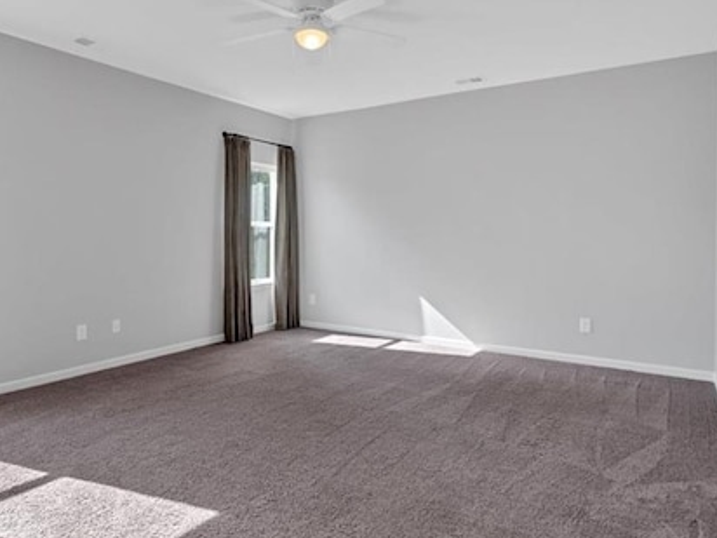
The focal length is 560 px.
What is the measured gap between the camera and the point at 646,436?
349cm

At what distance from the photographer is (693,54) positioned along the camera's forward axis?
4.67 m

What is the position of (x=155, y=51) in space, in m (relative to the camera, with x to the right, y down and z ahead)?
(-1.64, -1.76, 4.35)

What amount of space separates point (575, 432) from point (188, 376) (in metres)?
2.91

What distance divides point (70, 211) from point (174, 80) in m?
1.65

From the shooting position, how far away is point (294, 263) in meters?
6.85

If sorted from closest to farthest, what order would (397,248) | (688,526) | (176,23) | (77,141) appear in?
(688,526), (176,23), (77,141), (397,248)

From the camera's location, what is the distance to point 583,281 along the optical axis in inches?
208

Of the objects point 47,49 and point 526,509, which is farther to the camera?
point 47,49

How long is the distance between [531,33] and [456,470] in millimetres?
3054

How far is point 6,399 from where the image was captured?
12.8ft

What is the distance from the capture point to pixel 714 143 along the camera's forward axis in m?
4.63

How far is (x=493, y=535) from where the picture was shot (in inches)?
92.2

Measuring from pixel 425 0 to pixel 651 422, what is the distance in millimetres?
3002

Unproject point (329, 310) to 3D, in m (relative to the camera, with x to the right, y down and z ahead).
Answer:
(-0.37, 0.50, 6.89)

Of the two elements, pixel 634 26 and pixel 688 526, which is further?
pixel 634 26

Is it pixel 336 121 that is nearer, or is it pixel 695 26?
pixel 695 26

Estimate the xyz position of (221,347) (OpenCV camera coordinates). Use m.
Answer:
(-1.41, 0.80, 5.74)

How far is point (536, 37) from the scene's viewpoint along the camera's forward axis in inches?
164

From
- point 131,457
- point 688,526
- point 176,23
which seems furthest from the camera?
point 176,23

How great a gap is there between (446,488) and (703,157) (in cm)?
361

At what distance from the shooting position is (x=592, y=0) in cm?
352

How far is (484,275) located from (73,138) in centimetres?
401
